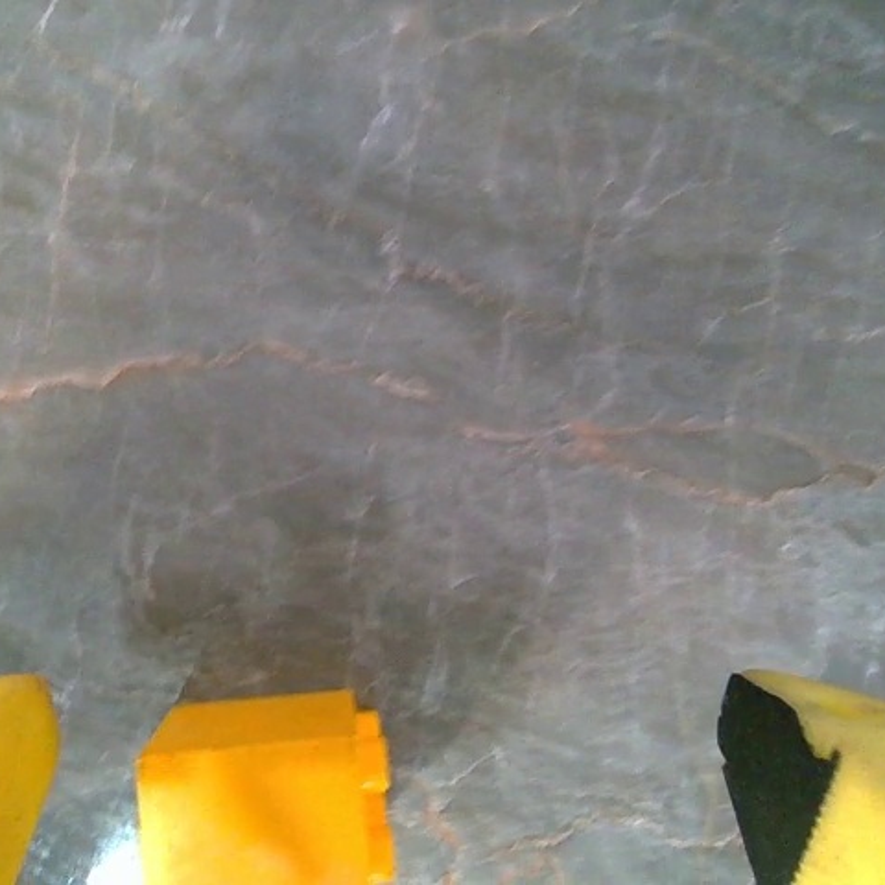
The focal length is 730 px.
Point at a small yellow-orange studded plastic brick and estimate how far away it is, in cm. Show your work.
Pixel: (266, 795)
Opposite edges: (137, 787), (388, 787)
Size in pixels = 388 - 137 = 251 px
Real size: about 4.3 cm
Depth = focal length * real size / size in pixels = 730 * 4.3 / 251 = 12.5 cm
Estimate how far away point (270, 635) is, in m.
0.156
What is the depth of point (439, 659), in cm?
15.8
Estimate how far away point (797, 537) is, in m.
0.165
